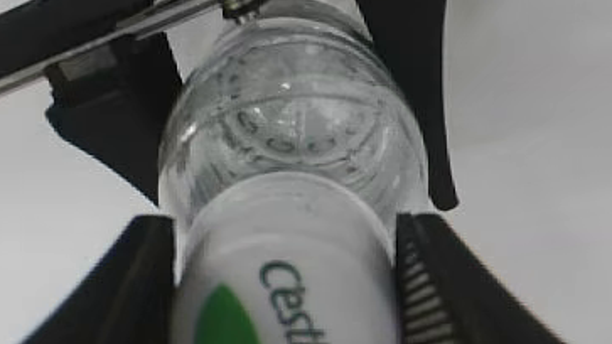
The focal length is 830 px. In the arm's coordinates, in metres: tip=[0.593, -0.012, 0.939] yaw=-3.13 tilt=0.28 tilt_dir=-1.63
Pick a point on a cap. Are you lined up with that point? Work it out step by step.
Cap: at (284, 339)
Spot straight below the gripper: (287, 277)
Error right in the picture ~ -0.001 m
Error up in the picture ~ -0.003 m
Picture right, in the arm's axes = (cos(yaw), sin(yaw)) = (cos(-3.13), sin(-3.13)) = (-1.000, -0.012)
Picture up, in the arm's axes = (-sin(yaw), cos(yaw)) = (0.012, -1.000)
Move = error right * picture right + error up * picture up = -0.001 * (-1.000, -0.012) + (-0.003) * (0.012, -1.000) = (0.001, 0.003) m
Target = tip + move = (0.593, -0.012) + (0.001, 0.003) = (0.594, -0.009) m
Distance to move = sqrt(0.001**2 + 0.003**2) = 0.003 m
Lined up (within 0.02 m)? 0.003 < 0.02, so yes
